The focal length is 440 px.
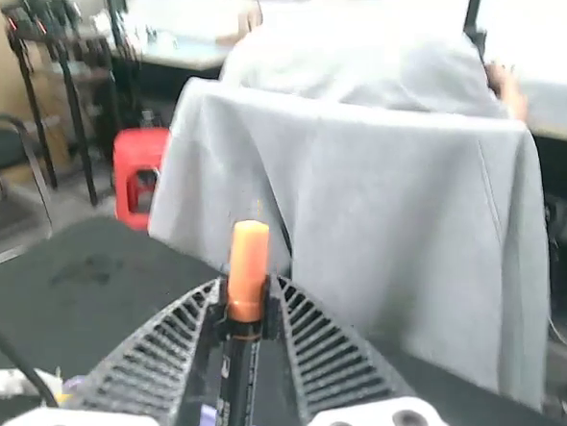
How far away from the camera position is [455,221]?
0.573m

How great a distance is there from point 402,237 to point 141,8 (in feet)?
8.891

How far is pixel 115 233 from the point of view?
0.676 m

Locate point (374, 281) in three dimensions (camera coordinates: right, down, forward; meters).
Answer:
(0.129, 0.097, 0.626)

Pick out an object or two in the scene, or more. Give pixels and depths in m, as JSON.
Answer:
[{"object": "orange marker", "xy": [246, 259], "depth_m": 0.125}]

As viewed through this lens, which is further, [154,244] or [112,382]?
[154,244]

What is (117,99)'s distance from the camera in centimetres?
223.0

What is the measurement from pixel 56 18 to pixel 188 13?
2.618 ft

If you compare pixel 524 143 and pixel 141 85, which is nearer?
pixel 524 143

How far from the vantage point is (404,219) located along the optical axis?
0.583 metres

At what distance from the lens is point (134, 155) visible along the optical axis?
170.5cm

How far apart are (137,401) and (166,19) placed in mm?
2950

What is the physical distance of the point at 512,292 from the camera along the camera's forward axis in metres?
0.584

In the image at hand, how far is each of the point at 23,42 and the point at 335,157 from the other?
7.018 ft

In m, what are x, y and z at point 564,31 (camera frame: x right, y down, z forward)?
(0.987, -0.638, 1.556)

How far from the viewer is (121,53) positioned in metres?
2.152

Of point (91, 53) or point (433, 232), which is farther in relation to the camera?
point (91, 53)

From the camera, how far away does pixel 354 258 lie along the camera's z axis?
61.8 centimetres
